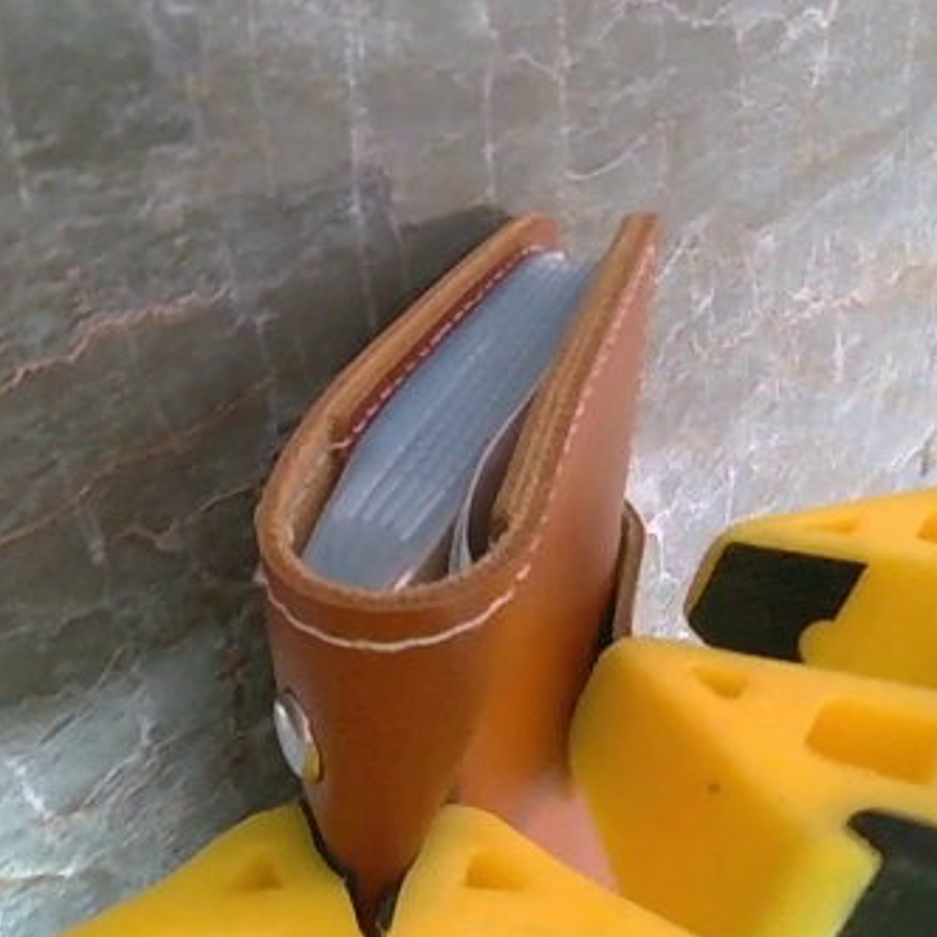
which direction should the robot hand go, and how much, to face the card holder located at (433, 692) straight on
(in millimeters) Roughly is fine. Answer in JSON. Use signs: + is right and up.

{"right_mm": 4, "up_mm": 26}

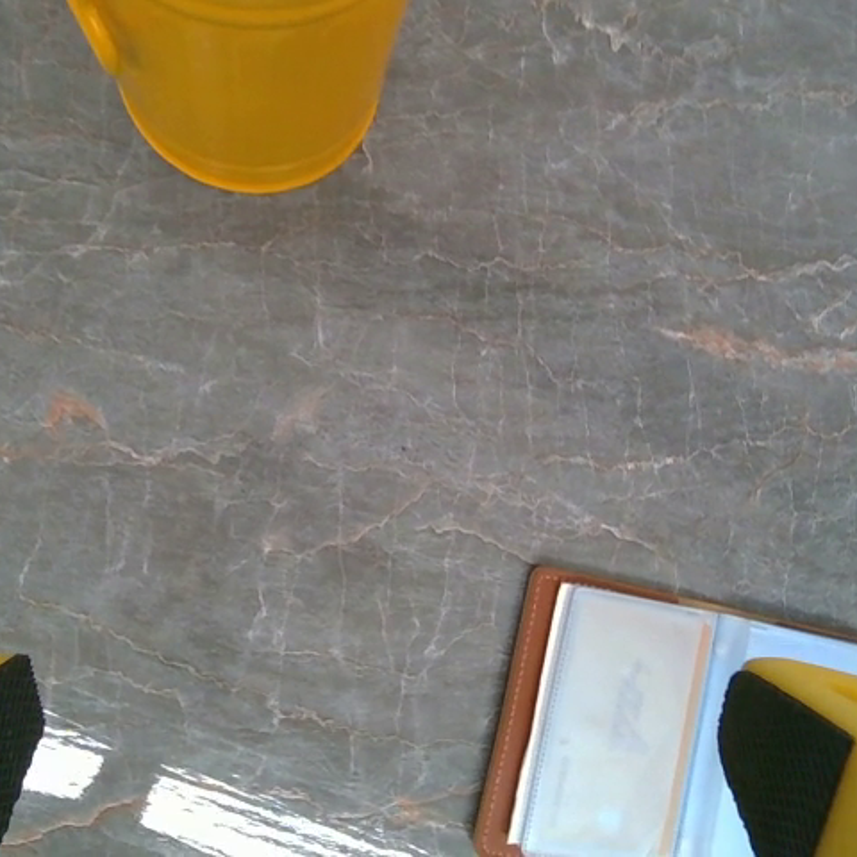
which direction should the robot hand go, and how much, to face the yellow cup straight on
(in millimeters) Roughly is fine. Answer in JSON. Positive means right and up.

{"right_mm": -33, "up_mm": 72}

